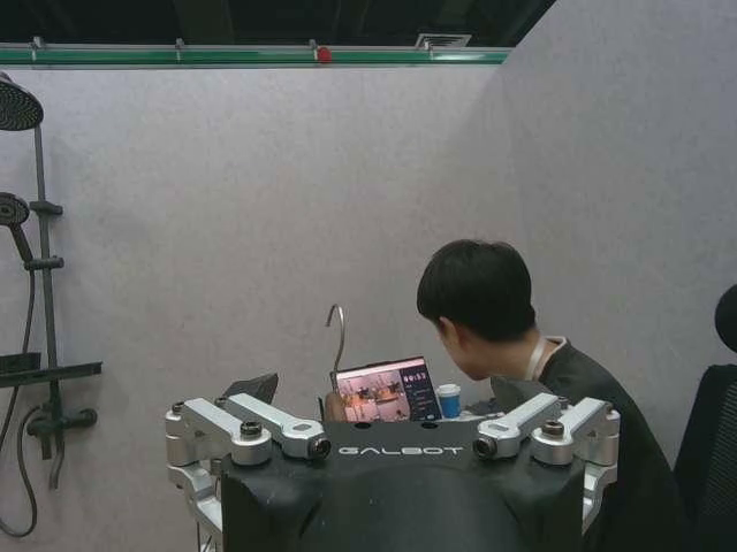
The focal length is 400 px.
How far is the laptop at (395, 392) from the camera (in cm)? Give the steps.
Real size ≈ 29.2 cm
Endpoints: (342, 401), (432, 386)
Apparent size = √((432 − 342)² + (401 − 386)²) = 91 px
Depth = focal length × real size / apparent size = 400 × 29.2 / 91 = 128.4 cm
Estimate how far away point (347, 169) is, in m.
1.476
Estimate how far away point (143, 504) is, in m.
1.185
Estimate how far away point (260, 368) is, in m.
1.311
